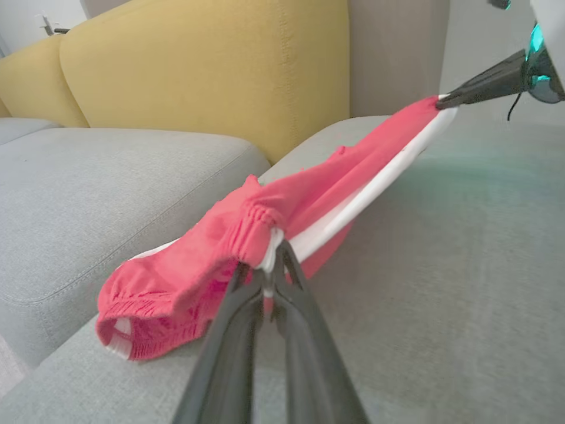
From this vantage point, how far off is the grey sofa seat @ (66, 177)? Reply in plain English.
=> It's roughly 0.569 m from the lens.
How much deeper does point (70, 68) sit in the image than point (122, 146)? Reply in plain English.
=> I'd say 0.406 m.
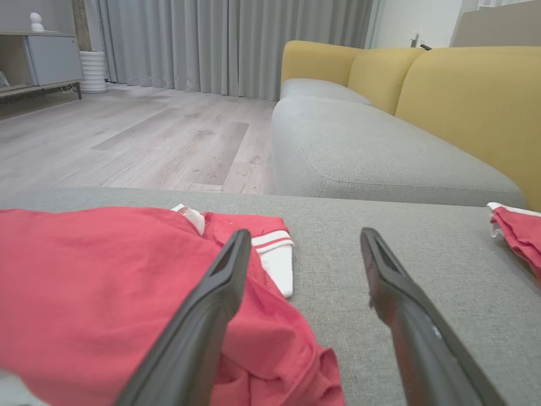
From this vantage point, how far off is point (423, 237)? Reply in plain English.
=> It's roughly 0.283 m from the lens.
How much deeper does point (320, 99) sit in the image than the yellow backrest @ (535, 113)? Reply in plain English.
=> I'd say 0.688 m.
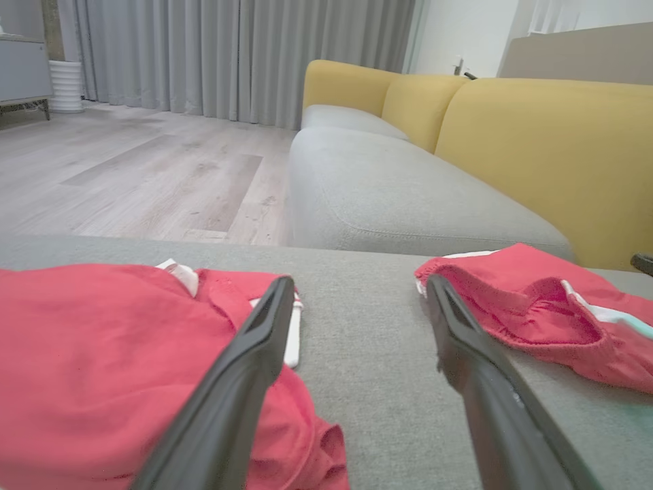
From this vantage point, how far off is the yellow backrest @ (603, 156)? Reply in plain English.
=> It's roughly 0.672 m from the lens.
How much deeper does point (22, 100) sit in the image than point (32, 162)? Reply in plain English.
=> I'd say 0.480 m.
